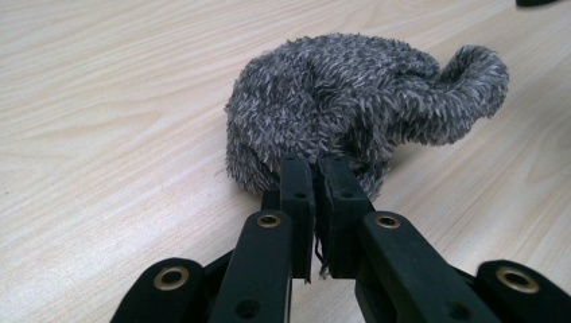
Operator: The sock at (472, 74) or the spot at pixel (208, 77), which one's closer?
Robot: the sock at (472, 74)
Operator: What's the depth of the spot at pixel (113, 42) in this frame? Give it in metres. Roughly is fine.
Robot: 0.22 m
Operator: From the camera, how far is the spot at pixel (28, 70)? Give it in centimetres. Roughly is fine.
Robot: 20 cm
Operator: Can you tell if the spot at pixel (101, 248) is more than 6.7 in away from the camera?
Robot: nope
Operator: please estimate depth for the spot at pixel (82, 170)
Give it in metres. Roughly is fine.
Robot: 0.16 m
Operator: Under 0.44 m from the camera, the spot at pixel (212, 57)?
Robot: yep
